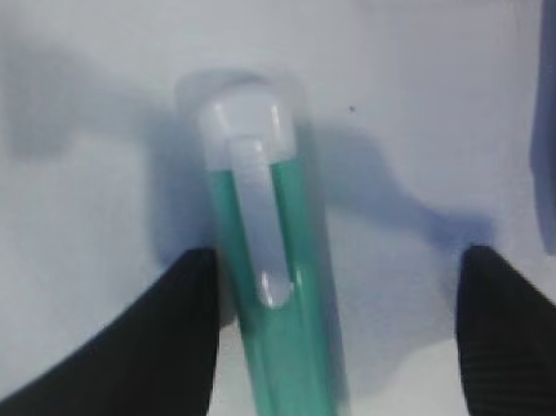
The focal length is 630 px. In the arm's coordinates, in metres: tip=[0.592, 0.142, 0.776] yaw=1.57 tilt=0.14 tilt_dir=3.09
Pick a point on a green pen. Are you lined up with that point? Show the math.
Green pen: pixel (281, 313)
Spot straight below the gripper: (337, 293)
Error right in the picture ~ -0.010 m
Error up in the picture ~ 0.000 m
Picture right, in the arm's axes = (cos(yaw), sin(yaw)) = (cos(1.57), sin(1.57)) = (0.001, 1.000)
Picture up, in the arm's axes = (-sin(yaw), cos(yaw)) = (-1.000, 0.001)
Move = error right * picture right + error up * picture up = -0.010 * (0.001, 1.000) + 0.000 * (-1.000, 0.001) = (0.000, -0.010) m
Goal = tip + move = (0.592, 0.142) + (0.000, -0.010) = (0.592, 0.132) m
Length of the move = sqrt(0.000**2 + (-0.010)**2) = 0.010 m
Lined up (within 0.02 m)? 0.010 < 0.02, so yes
